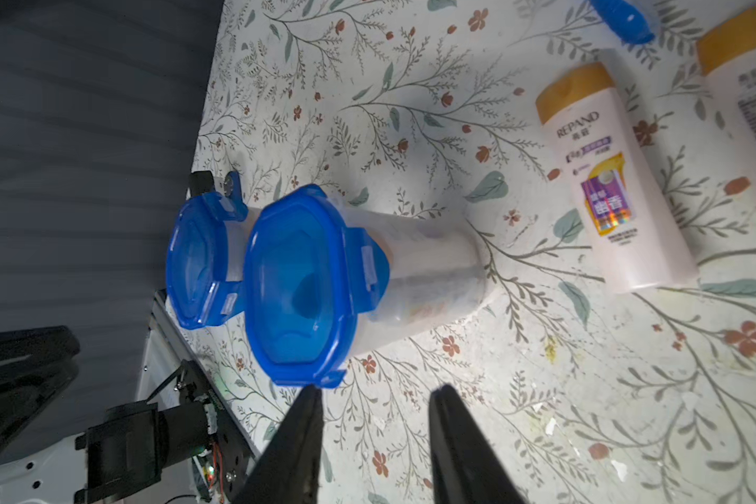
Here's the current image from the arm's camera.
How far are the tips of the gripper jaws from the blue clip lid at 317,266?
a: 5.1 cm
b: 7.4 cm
b
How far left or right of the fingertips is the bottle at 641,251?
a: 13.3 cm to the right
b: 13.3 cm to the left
a
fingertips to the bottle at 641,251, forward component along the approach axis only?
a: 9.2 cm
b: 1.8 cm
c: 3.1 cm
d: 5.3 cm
a
